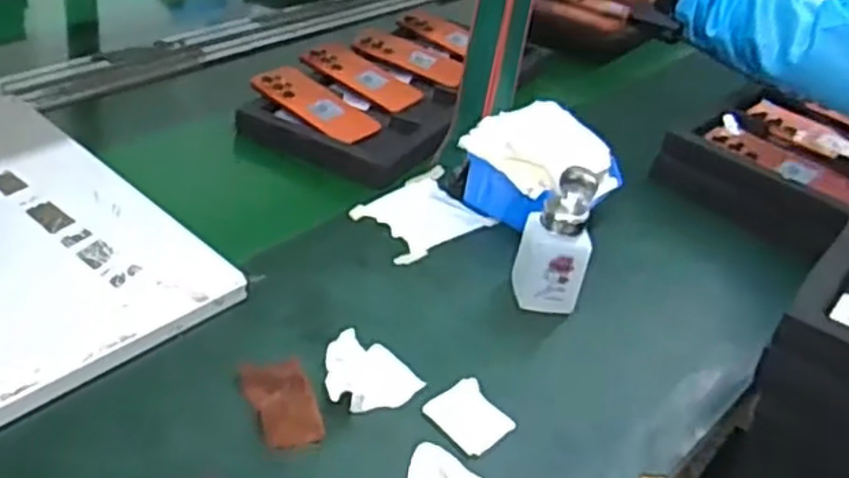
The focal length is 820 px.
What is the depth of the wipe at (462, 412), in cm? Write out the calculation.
Opposite edges: (443, 392), (492, 447)
Actual size across the line of sight: about 5.8 cm
Apparent size = sqrt((492 - 443)^2 + (447 - 392)^2) = 74 px
Distance from the camera = focal length * actual size / apparent size = 820 * 5.8 / 74 = 64.3 cm
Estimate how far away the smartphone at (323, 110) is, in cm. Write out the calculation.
Opposite edges: (262, 73), (366, 139)
Actual size across the line of sight: about 15.8 cm
Apparent size = sqrt((366 - 262)^2 + (139 - 73)^2) = 123 px
Distance from the camera = focal length * actual size / apparent size = 820 * 15.8 / 123 = 105.3 cm
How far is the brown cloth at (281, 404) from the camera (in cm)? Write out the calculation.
Opposite edges: (269, 364), (295, 448)
Actual size across the line of sight: about 6.9 cm
Apparent size = sqrt((295 - 269)^2 + (448 - 364)^2) = 88 px
Distance from the camera = focal length * actual size / apparent size = 820 * 6.9 / 88 = 64.3 cm
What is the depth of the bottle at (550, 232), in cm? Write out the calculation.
Opposite edges: (578, 166), (537, 313)
Actual size across the line of sight: about 13.8 cm
Apparent size = sqrt((578 - 537)^2 + (313 - 166)^2) = 153 px
Distance from the camera = focal length * actual size / apparent size = 820 * 13.8 / 153 = 74.0 cm
